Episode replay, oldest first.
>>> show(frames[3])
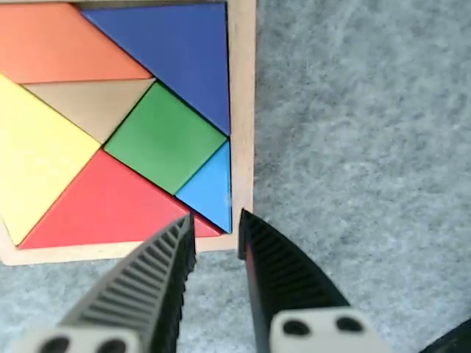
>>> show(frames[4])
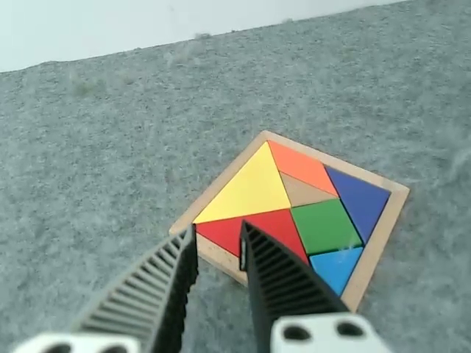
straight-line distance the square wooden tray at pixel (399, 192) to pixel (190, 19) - 30 cm.
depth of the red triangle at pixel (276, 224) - 22 cm.
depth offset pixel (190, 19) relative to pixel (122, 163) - 12 cm.
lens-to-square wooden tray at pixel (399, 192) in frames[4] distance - 23 cm.
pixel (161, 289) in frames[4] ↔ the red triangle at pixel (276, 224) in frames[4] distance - 14 cm.
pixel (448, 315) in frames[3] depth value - 23 cm.
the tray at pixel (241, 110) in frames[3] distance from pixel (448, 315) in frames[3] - 21 cm.
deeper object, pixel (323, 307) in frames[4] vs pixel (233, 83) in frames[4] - Pixel (233, 83) in frames[4].
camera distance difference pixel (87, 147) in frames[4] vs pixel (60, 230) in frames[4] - 5 cm.
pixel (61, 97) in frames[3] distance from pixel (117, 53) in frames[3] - 3 cm.
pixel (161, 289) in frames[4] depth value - 9 cm.
